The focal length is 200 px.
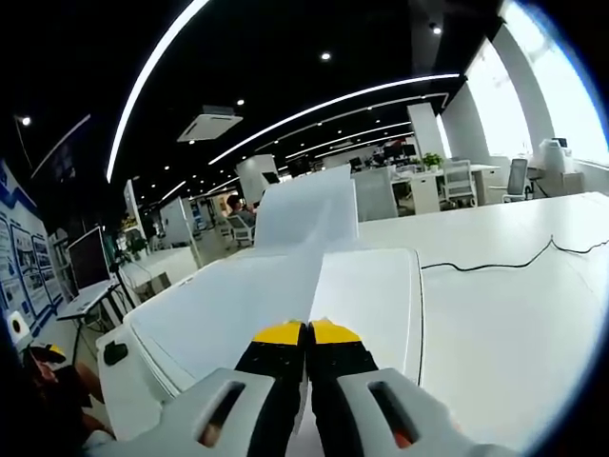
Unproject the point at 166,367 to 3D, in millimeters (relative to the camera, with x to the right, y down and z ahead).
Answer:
(-123, 122, 114)

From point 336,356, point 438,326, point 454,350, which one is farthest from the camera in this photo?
point 438,326

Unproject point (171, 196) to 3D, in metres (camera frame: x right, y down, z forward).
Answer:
(-3.616, -0.935, 4.524)

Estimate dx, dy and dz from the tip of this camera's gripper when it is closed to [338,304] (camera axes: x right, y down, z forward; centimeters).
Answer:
(1.9, 1.1, 4.5)

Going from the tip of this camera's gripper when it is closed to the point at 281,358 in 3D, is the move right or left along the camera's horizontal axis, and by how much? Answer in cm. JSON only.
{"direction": "left", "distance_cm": 2.1}

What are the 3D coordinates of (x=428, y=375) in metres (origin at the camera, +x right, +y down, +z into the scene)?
(0.161, 0.188, 0.172)

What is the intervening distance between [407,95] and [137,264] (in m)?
6.372

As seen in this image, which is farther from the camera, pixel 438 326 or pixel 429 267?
pixel 429 267

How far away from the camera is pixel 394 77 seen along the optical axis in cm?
284.1

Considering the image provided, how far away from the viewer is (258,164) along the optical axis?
184.72 inches

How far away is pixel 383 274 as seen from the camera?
196 millimetres

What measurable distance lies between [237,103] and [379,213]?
323.2 centimetres

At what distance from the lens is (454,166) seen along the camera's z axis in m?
2.142

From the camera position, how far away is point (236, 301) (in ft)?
0.726

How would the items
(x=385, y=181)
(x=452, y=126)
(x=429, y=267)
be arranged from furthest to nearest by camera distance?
(x=452, y=126) → (x=385, y=181) → (x=429, y=267)

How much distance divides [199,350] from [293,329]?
11.4 cm

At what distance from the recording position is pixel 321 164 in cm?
487.5

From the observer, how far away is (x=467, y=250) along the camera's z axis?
406 millimetres

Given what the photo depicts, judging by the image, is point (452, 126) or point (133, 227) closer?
point (133, 227)

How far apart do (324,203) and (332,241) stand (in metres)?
0.074

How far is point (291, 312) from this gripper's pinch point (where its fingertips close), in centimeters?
5.7

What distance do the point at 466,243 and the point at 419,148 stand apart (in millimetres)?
5248

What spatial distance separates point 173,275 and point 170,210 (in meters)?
1.228

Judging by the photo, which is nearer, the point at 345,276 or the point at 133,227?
the point at 345,276

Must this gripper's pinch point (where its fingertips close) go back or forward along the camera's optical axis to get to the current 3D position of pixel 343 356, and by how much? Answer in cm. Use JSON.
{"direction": "back", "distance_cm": 5.8}

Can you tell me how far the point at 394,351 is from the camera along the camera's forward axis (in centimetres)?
10.0

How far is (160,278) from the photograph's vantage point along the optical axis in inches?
66.33
